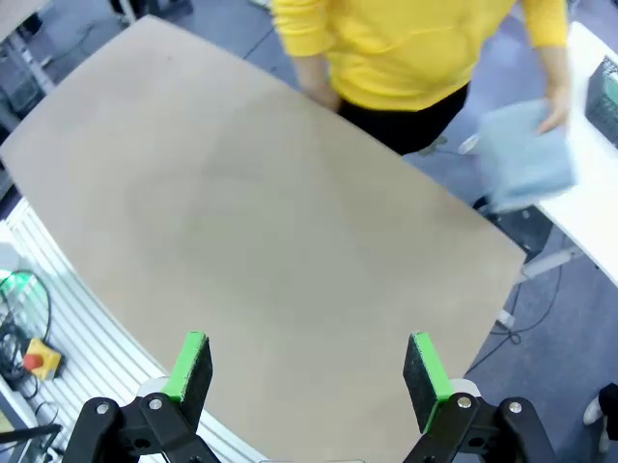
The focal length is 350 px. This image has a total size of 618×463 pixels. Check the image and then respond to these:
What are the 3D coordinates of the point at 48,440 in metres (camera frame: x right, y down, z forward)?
(-0.617, 0.476, 0.551)

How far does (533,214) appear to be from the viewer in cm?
117.2

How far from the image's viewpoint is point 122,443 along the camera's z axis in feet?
0.262

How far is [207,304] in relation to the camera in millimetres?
572

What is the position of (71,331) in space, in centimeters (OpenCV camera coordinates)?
(-55.9, 21.7, 66.4)

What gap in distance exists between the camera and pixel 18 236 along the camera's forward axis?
0.718 meters

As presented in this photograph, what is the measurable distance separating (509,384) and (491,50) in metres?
2.238

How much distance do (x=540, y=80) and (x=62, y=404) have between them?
313.4cm

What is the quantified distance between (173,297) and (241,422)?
243mm

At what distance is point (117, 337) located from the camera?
26.25 inches

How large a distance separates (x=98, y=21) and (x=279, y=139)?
2.577 meters

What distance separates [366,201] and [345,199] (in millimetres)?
40

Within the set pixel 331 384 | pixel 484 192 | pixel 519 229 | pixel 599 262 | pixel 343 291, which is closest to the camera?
pixel 331 384

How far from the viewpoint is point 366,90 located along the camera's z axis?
0.690 meters

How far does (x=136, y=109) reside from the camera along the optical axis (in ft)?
2.293

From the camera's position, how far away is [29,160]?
0.649 meters

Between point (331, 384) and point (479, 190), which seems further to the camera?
point (479, 190)

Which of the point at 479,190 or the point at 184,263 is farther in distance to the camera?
the point at 479,190

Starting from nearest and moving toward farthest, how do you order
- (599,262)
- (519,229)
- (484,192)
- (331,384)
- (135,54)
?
(331,384)
(599,262)
(135,54)
(519,229)
(484,192)

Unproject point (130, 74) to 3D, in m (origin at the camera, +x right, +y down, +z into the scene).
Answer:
(-0.455, -0.415, 0.735)

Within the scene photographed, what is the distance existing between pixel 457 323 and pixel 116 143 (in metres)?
0.786

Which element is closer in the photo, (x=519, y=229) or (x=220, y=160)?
(x=220, y=160)

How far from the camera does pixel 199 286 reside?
58.1 centimetres
